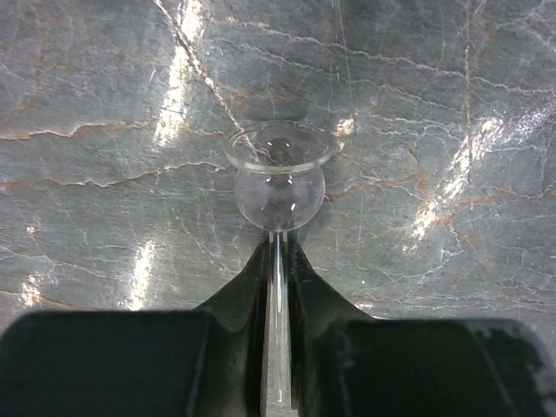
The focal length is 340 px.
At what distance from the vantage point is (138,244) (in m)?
0.150

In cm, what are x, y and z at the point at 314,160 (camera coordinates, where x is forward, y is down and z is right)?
(12.8, -1.9, 1.2)

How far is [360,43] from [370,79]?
0.47 inches

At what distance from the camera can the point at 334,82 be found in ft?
0.375

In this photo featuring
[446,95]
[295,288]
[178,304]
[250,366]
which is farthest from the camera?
[178,304]

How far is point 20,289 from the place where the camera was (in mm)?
164

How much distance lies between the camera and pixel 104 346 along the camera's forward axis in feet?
0.105

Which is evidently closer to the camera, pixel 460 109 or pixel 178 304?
pixel 460 109

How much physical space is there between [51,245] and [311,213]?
0.116 meters

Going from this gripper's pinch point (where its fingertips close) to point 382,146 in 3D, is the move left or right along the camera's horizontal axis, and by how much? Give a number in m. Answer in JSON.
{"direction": "right", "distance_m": 0.039}

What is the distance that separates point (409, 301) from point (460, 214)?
2.08 inches

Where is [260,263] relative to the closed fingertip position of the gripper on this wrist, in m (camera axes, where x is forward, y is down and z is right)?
(-0.032, 0.000, -0.006)

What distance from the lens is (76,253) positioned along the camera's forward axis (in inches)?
5.99

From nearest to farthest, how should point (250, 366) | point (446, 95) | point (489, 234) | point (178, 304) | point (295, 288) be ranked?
1. point (250, 366)
2. point (295, 288)
3. point (446, 95)
4. point (489, 234)
5. point (178, 304)

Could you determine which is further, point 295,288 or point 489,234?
point 489,234

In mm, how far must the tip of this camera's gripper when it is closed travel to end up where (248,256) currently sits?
14

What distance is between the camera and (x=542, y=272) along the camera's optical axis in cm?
15.9

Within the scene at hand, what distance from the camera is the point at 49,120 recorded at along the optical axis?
121 millimetres

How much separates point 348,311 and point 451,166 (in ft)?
0.271

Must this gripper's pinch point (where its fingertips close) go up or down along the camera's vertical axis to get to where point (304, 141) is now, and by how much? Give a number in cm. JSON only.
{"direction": "up", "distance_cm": 4.4}

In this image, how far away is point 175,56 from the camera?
11.0 cm

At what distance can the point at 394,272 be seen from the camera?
15.9cm

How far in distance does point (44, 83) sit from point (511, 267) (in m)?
0.204

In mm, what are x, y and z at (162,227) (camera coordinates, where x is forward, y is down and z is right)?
(145, 7, -51)

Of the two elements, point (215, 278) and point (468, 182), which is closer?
point (468, 182)

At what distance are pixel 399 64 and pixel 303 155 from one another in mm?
44

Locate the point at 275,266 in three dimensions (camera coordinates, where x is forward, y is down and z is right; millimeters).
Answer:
(150, 25, -3)
